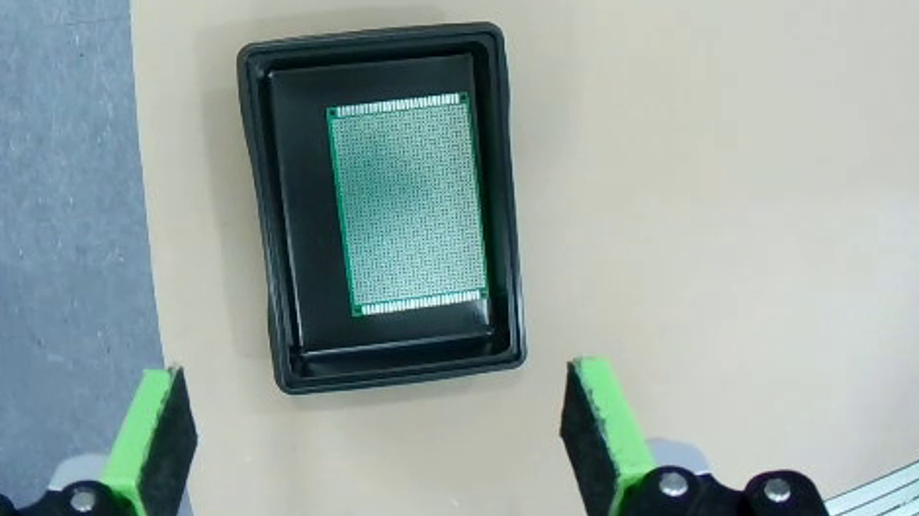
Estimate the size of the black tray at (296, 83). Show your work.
True span ≈ 19.0 cm
Edge pixels: (367, 33), (406, 382)
Span in the image = √((406 − 367)² + (382 − 33)²) = 351 px
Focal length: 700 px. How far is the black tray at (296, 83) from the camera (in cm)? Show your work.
Depth = focal length × true span ÷ span in the image = 700 × 19.0 ÷ 351 = 37.9 cm
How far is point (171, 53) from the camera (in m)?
0.381
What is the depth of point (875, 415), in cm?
44.0
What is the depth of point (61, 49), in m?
1.224
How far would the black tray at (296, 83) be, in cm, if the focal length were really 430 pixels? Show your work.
Depth = focal length × true span ÷ span in the image = 430 × 19.0 ÷ 351 = 23.3 cm
